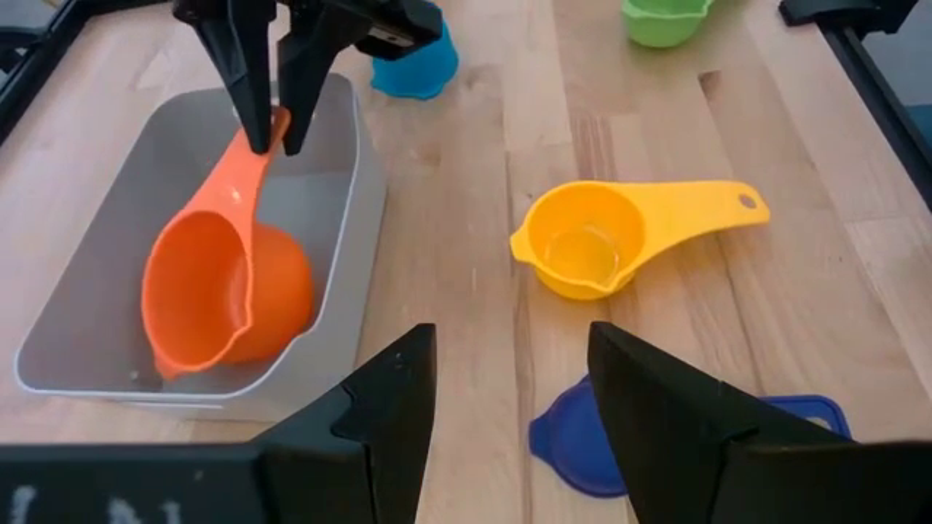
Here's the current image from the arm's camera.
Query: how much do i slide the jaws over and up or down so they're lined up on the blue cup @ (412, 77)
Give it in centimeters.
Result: 5.5 to the left and 6.9 up
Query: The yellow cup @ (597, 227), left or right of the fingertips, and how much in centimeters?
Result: 6.3 to the right
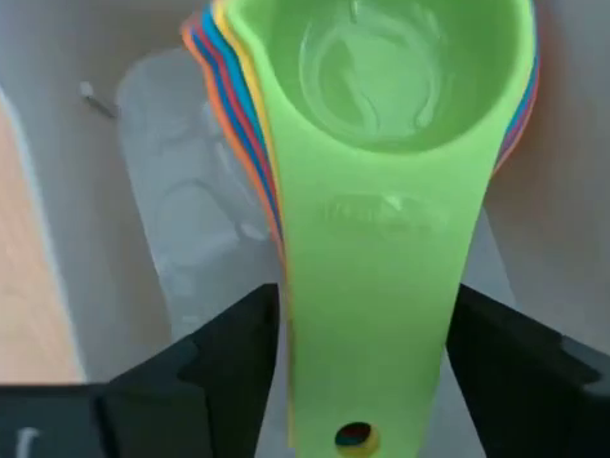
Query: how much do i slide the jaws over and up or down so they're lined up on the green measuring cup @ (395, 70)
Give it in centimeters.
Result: 0.6 to the right and 5.6 up
